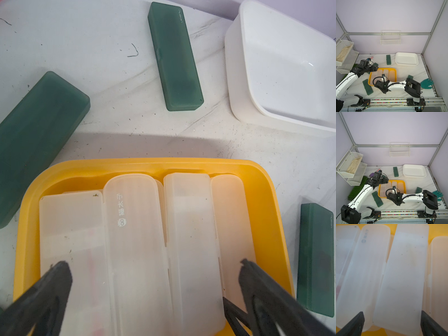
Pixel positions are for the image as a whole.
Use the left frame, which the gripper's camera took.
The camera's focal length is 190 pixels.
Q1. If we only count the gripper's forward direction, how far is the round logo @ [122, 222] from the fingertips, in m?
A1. Approximately 0.115 meters.

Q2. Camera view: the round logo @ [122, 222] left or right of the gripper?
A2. Left, no doubt.

